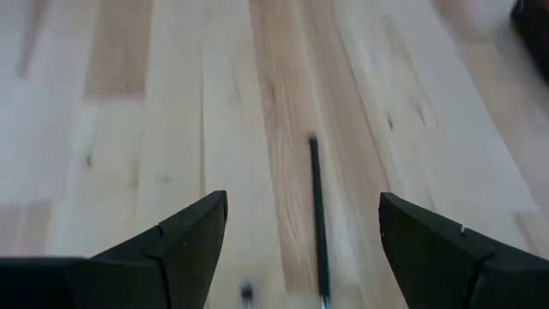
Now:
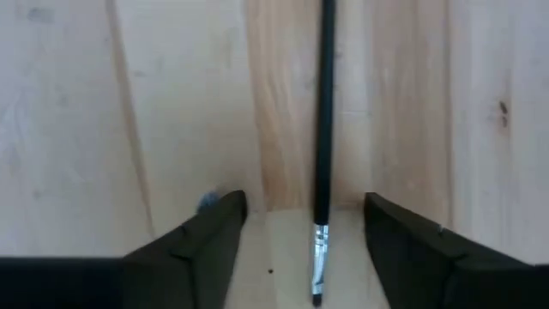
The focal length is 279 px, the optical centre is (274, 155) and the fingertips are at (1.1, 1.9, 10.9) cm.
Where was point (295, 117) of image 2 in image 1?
[302, 225]
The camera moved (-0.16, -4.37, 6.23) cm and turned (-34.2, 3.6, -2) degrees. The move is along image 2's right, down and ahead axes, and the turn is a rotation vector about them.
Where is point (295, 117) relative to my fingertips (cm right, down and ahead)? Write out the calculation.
Match in image 1: (302, 225)
Lens distortion: small
Corrected for the turn = (302, 225) rotated by (34.2, -3.6, 2) degrees = (285, 54)
Shift in y = 54 - 117 = -63 px
Pixels from centre = 54 - 155 = -101 px
Depth = (focal length * move down - pixels from centre * move ahead) / shift = (279 * (-4.37) - (-101) * 6.23) / (-63) = (-1219.23 - (-629.23)) / (-63) = -590 / (-63) = 9.4 cm
Right of the camera = (x - centre x) * depth / focal length = (295 - 274) * 9.4 / 279 = 0.7 cm
Down from the camera = (y - centre y) * depth / focal length = (117 - 155) * 9.4 / 279 = -1.3 cm
Offset = (right, down, depth) - fingertips = (0.7, -1.3, 9.4) - (1.1, 1.9, 10.9) = (-0.4, -3.2, -1.5) cm
Would the fingertips close on that exact spot? no
